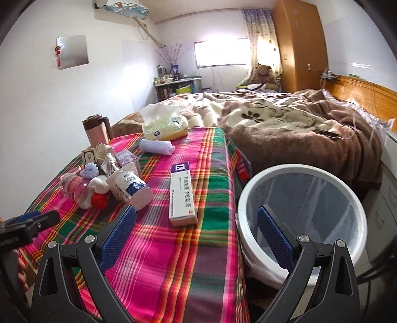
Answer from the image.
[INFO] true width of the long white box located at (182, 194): 0.036 meters
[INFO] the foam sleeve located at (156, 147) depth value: 0.378 meters
